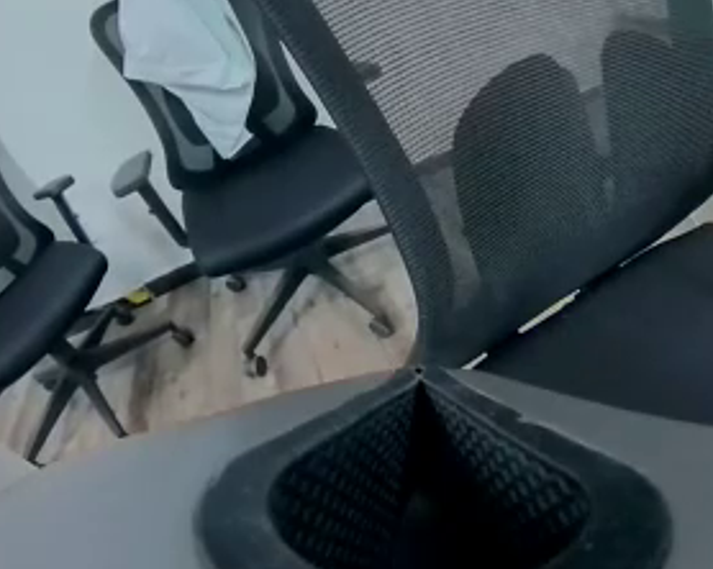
I'd like the distance from the camera to point (686, 275). Answer: Point (686, 275) has a depth from the camera of 0.390 m.
I'd like the distance from the camera to point (303, 29). Answer: Point (303, 29) has a depth from the camera of 0.216 m.
I'd like the distance from the camera to point (316, 75). Answer: Point (316, 75) has a depth from the camera of 0.228 m.
I'd like the distance from the camera to point (119, 83). Answer: Point (119, 83) has a depth from the camera of 1.015 m.
